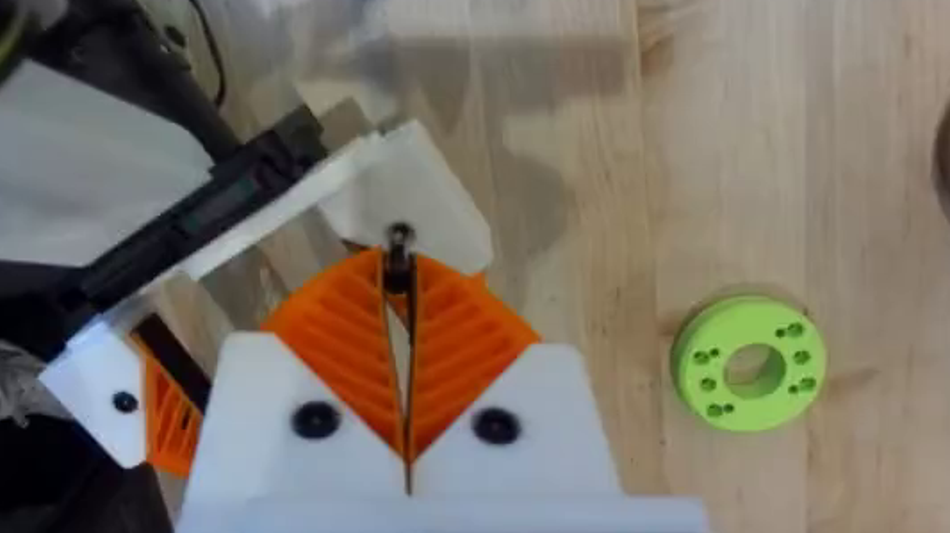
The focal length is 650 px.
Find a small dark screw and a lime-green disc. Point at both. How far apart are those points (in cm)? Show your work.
Small dark screw: at (492, 423), depth ≈ 14.0 cm
Lime-green disc: at (742, 405), depth ≈ 40.7 cm
Gap in the image plane ≈ 20.3 cm
Depth gap = 40.7 - 14.0 = 26.7 cm
Total distance = √(gap in the image plane² + depth gap²) = √(20.3² + 26.7²) = 33.5 cm
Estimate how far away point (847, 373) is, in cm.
42.0
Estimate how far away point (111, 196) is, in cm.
18.7
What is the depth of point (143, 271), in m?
0.221
